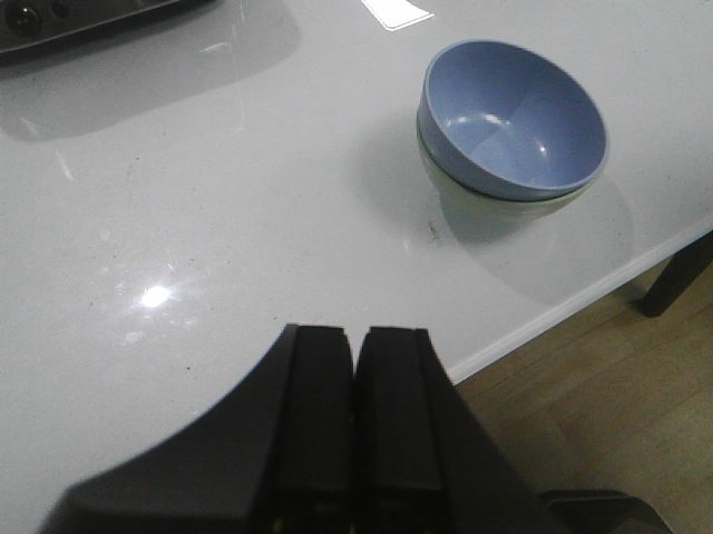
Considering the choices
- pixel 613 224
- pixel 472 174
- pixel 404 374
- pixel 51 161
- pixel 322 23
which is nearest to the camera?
pixel 404 374

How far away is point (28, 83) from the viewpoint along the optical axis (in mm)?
495

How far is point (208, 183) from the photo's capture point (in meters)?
0.44

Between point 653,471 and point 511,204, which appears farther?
point 653,471

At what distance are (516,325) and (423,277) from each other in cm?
7.0

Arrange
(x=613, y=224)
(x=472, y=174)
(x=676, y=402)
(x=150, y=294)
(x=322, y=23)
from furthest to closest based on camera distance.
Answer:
1. (x=676, y=402)
2. (x=322, y=23)
3. (x=613, y=224)
4. (x=150, y=294)
5. (x=472, y=174)

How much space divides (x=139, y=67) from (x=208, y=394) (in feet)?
1.05

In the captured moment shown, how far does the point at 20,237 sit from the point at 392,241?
0.28 m

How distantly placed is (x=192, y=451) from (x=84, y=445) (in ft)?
1.03

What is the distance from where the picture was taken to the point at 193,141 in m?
0.46

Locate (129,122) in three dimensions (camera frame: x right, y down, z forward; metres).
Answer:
(-0.194, -0.102, 0.469)

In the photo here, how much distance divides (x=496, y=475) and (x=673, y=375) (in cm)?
120.4

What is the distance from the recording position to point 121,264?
1.307 feet

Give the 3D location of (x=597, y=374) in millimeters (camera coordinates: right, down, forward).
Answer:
(475, 262, 1089)

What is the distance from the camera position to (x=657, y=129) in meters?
0.46

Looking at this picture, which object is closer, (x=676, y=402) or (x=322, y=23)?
(x=322, y=23)

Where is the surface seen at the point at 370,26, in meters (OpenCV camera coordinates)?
(0.013, -0.211, 0.534)

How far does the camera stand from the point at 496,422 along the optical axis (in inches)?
41.02

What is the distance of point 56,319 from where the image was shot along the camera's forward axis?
37.6 centimetres

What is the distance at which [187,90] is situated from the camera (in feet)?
1.61

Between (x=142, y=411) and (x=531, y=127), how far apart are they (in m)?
0.35

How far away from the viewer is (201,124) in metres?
0.47
